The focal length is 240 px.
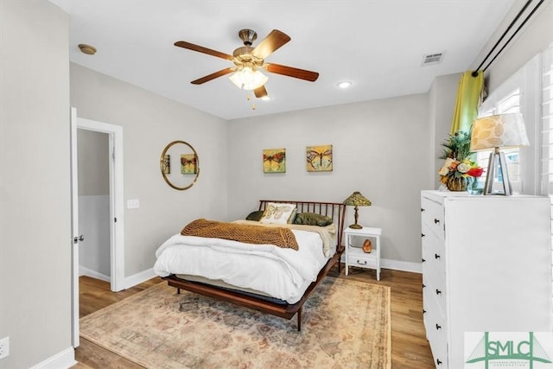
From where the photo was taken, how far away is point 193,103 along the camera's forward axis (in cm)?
412

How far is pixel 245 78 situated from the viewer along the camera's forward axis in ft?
6.92

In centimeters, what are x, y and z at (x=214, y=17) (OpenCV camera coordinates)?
(-51, -137, 196)

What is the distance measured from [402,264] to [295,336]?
2.44 meters

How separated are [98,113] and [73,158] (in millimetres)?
1269

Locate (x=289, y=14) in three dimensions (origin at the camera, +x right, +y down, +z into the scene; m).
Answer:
(0.10, -1.37, 1.91)

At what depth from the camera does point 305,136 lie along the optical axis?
4.48 metres

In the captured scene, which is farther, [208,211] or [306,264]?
[208,211]

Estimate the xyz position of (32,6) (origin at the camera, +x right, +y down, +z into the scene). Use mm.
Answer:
(-1749, -1276, 1700)

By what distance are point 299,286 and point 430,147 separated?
8.85 ft

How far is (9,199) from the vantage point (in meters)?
1.58

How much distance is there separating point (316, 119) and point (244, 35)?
2493 mm

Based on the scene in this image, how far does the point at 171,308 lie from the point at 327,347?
1767 millimetres

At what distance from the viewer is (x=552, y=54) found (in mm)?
1348

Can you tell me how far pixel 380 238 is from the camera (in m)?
3.96

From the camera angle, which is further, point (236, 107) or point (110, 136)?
point (236, 107)

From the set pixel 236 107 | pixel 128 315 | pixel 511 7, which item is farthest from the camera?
pixel 236 107

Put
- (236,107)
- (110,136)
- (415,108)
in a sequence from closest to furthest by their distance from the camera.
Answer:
(110,136) → (415,108) → (236,107)

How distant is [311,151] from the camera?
4406 mm

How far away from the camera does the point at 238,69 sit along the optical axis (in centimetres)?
210

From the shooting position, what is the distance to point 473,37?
87.6 inches

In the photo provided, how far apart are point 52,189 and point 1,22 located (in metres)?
1.13

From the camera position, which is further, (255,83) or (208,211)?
(208,211)
